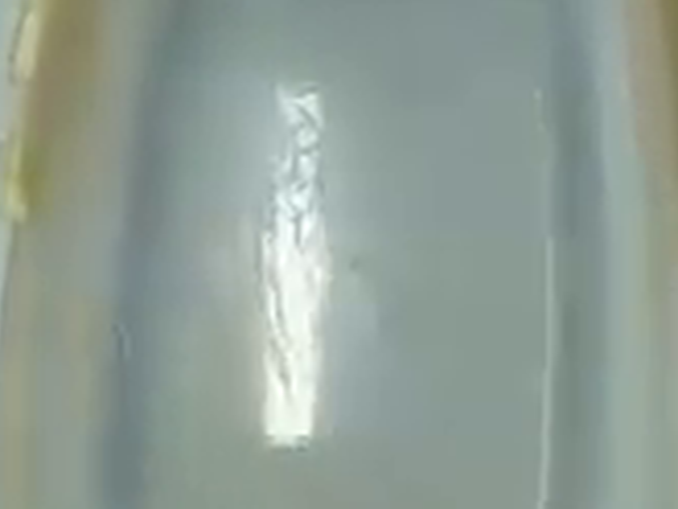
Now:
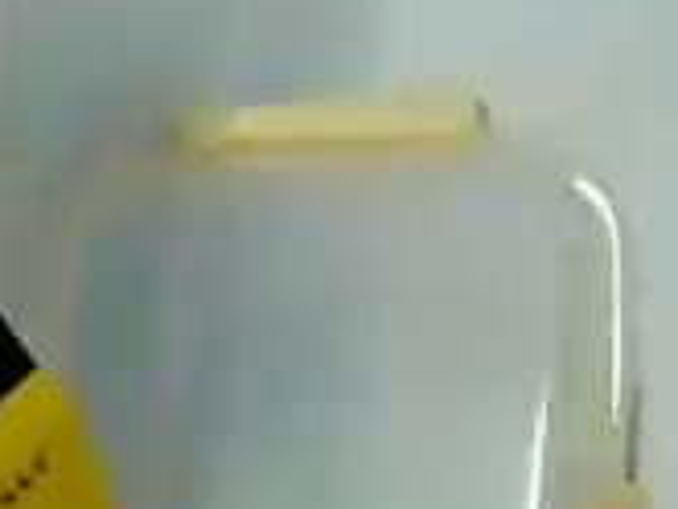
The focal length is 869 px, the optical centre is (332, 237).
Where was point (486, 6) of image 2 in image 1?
out of view
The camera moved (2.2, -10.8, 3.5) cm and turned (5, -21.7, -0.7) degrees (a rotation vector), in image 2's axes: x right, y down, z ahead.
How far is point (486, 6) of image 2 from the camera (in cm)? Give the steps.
Match in image 1: out of view, so can't triangulate
Estimated depth ≈ 23.7 cm
